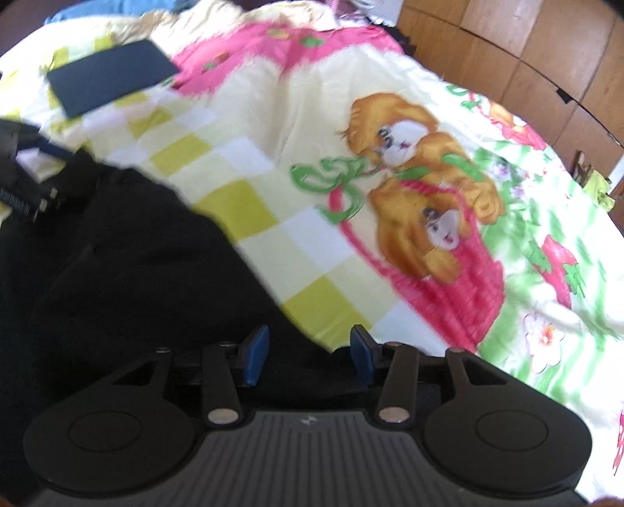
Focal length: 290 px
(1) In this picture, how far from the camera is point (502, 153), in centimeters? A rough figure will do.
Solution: 44 cm.
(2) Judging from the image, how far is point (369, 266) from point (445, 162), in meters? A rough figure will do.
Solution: 0.19 m.
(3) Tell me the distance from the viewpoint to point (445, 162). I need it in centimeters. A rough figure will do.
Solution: 32 cm.
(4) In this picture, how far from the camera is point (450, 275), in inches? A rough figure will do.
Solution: 9 in.
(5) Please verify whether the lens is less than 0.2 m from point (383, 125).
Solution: No.
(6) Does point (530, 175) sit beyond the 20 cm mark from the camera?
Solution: Yes.
